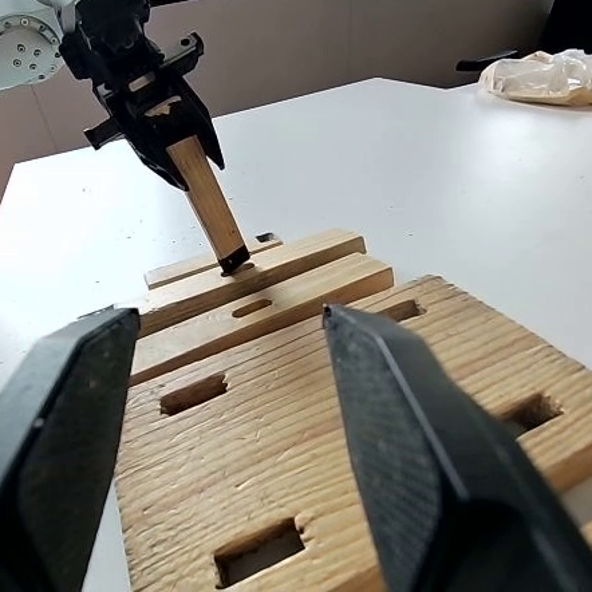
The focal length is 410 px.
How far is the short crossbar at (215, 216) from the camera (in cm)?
29.2
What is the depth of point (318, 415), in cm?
19.6
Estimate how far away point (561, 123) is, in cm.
52.1
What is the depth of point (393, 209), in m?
0.408
